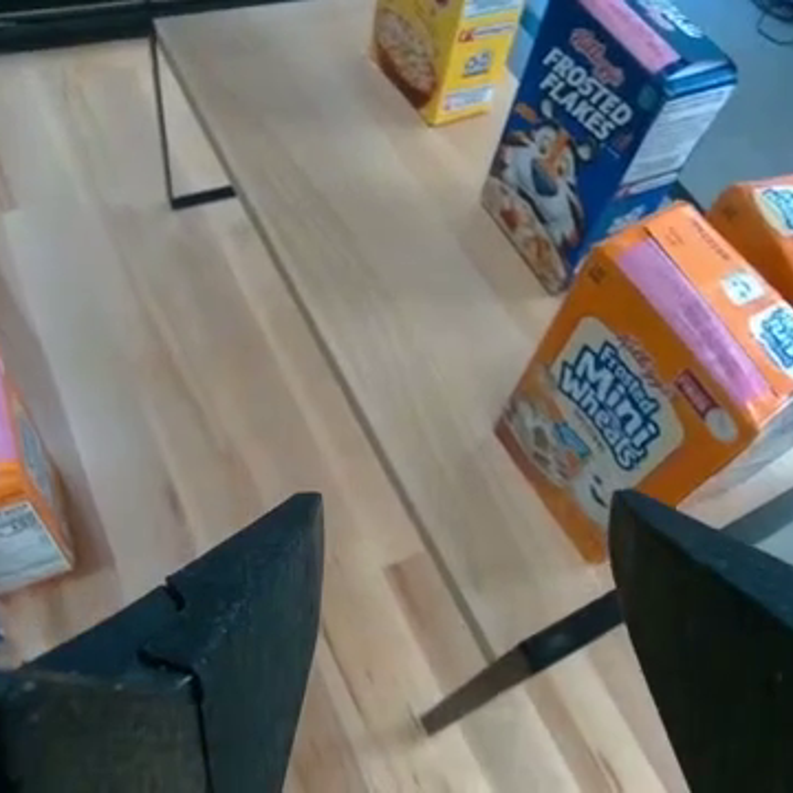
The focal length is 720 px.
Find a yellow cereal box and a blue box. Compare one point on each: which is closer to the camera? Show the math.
Yellow cereal box: pixel (441, 45), depth ≈ 37.1 cm
Blue box: pixel (626, 87), depth ≈ 27.2 cm
Depths: 27.2 < 37.1
Closer to the camera: blue box
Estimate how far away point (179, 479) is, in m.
0.427
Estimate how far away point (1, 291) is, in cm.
46.9
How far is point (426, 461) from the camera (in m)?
0.298
